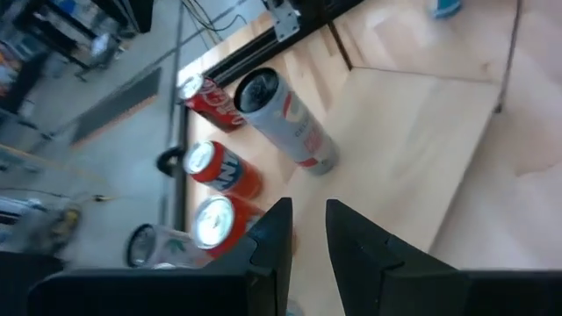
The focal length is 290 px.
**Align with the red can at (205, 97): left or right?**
Left

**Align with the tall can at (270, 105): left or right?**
Left

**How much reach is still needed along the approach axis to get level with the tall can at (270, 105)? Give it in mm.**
173 mm

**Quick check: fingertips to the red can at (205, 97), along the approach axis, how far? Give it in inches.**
16.0 in

